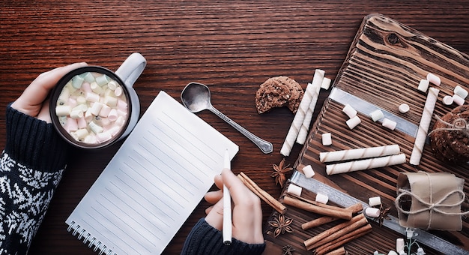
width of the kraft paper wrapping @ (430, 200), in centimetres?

9.9 cm

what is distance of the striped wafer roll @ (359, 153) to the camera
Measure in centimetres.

90.6 cm

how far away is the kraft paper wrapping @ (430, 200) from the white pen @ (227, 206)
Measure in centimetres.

27.3 cm

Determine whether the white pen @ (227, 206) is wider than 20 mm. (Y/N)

N

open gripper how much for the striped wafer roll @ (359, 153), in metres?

0.014 m

